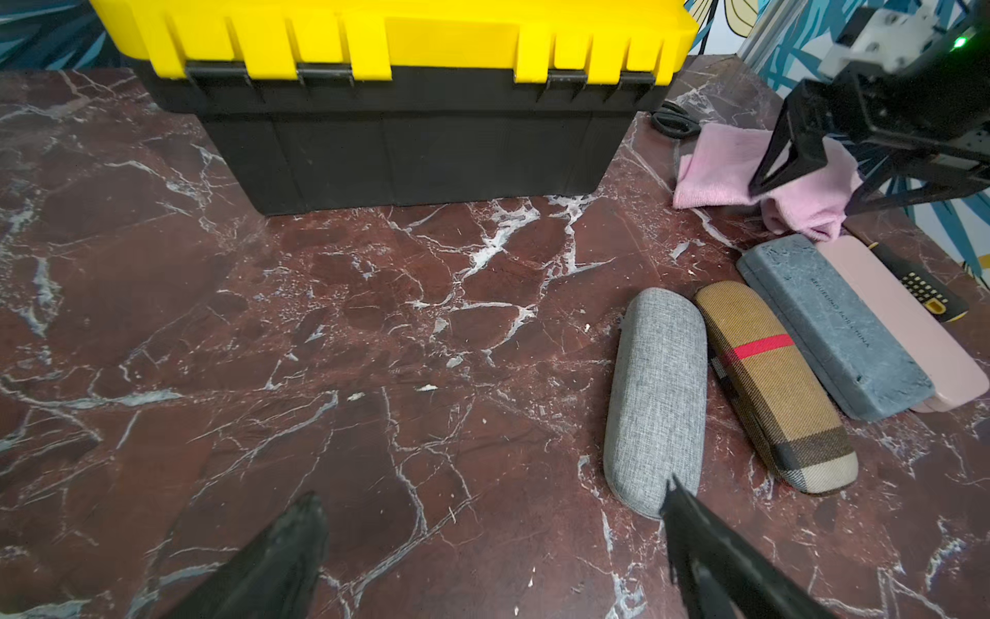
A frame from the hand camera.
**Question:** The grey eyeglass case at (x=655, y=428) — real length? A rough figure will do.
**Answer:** 6 inches

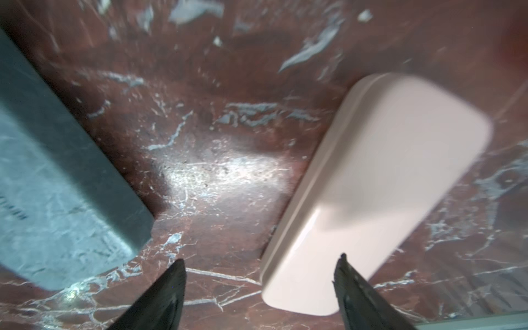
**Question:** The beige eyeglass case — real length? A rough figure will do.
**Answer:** 6 inches

